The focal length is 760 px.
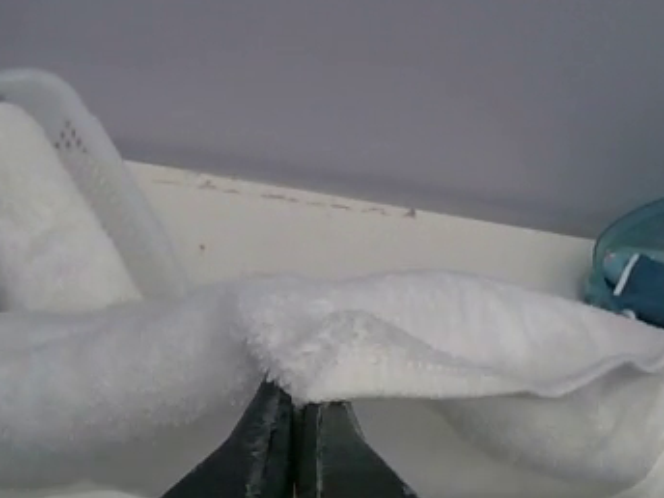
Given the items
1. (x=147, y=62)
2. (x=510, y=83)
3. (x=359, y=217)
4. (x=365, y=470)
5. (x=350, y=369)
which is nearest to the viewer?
(x=365, y=470)

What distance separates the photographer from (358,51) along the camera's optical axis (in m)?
0.673

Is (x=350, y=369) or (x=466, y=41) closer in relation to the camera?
(x=350, y=369)

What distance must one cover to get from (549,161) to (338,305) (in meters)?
0.733

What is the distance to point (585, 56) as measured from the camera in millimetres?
706

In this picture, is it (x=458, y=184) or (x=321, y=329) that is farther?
(x=458, y=184)

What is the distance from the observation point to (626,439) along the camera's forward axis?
177 mm

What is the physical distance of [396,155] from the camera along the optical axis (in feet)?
2.624

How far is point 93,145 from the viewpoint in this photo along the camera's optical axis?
616 millimetres

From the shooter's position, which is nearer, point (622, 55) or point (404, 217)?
point (622, 55)

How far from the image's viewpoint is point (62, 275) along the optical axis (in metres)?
0.542

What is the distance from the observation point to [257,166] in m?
0.791

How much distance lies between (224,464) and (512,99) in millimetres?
699

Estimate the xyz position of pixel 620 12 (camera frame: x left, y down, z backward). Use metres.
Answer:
(-0.258, -0.211, -0.664)

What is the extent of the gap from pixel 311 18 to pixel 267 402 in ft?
1.827

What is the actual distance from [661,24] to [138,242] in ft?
1.651

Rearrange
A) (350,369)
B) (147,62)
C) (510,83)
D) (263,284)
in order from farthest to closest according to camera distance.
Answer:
(510,83)
(147,62)
(263,284)
(350,369)

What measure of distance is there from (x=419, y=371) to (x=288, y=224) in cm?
63.9

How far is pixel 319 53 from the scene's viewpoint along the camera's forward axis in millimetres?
671

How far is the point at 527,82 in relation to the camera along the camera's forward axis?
72.6 centimetres

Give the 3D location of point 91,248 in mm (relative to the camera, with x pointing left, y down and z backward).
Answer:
(179, 0, -564)

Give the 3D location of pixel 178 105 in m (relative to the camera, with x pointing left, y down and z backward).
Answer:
(0.143, -0.134, -0.707)

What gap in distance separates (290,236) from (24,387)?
607 mm
